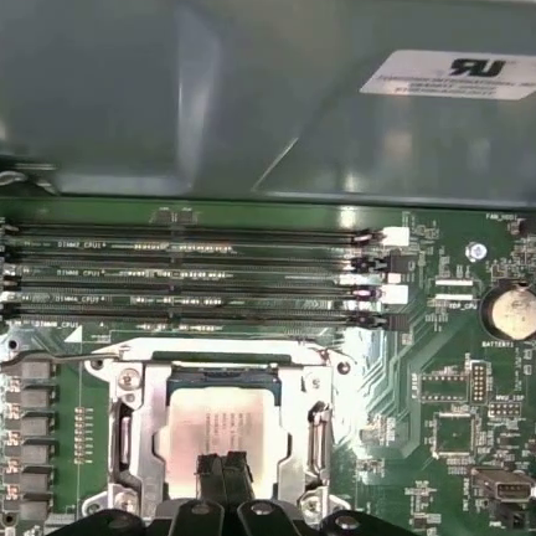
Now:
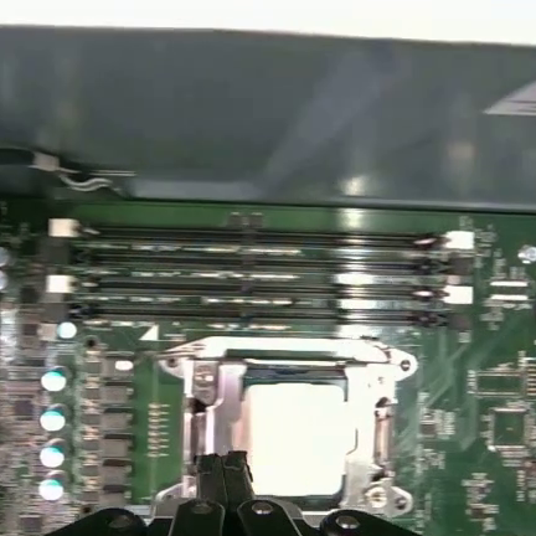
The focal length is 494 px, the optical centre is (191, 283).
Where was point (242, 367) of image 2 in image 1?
[170, 370]
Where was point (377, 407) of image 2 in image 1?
[313, 412]
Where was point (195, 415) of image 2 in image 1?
[120, 419]
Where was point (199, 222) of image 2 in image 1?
[125, 218]
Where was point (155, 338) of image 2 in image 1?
[80, 339]
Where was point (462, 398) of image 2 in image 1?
[404, 403]
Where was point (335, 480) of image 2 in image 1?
[267, 489]
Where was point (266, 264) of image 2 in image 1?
[195, 262]
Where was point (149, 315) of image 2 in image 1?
[74, 316]
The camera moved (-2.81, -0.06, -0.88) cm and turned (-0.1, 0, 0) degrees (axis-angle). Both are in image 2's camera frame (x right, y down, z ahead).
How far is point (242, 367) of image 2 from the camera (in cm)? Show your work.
In image 1: (170, 370)
Lens distortion: small
Corrected for the turn = (170, 370) rotated by (0.1, 0, 0) degrees = (170, 369)
Shift in x = 170 - 242 = -72 px
Pixels from centre = 170 - 191 = -21 px
Depth = (focal length * move right - pixels from centre * move ahead) / shift = (494 * (-2.81) - (-21) * (-0.88)) / (-72) = (-1388.14 - 18.48) / (-72) = -1406.62 / (-72) = 19.5 cm
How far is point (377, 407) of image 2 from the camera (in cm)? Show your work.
In image 1: (313, 412)
Lens distortion: small
Corrected for the turn = (313, 412) rotated by (0.1, 0, 0) degrees = (313, 411)
Shift in x = 313 - 377 = -64 px
Pixels from centre = 313 - 191 = 122 px
Depth = (focal length * move right - pixels from centre * move ahead) / shift = (494 * (-2.81) - 122 * (-0.88)) / (-64) = (-1388.14 - (-107.36)) / (-64) = -1280.78 / (-64) = 20.0 cm
